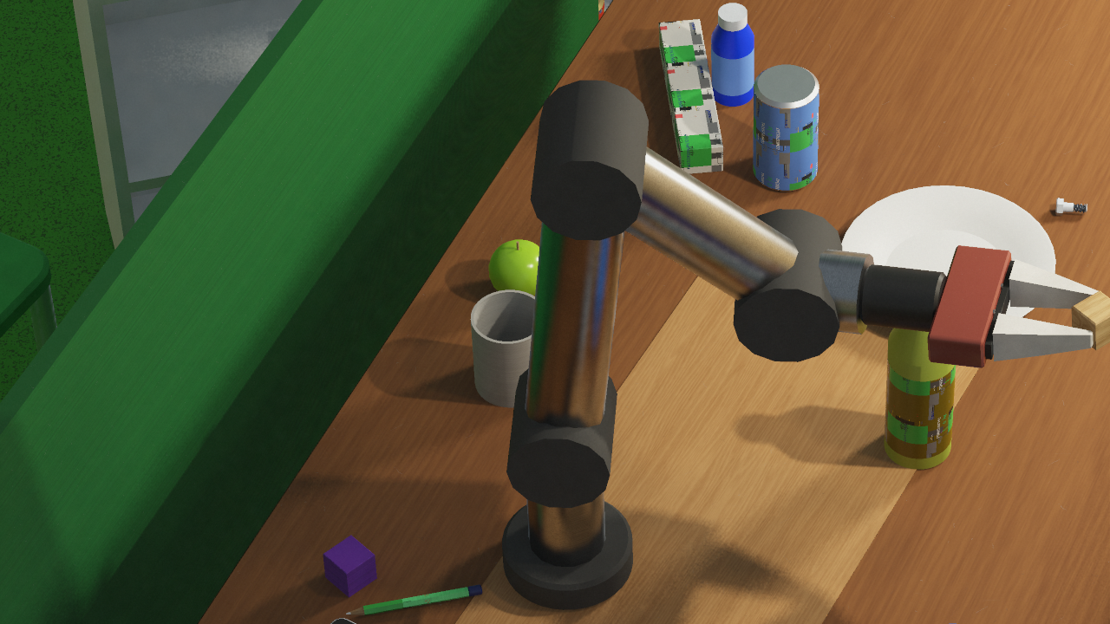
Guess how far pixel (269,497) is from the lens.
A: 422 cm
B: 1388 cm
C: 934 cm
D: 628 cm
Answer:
A
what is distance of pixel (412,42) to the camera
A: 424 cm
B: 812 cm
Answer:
A
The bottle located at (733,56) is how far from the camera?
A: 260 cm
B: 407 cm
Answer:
B
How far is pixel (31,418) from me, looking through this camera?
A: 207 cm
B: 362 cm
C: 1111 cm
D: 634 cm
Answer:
B
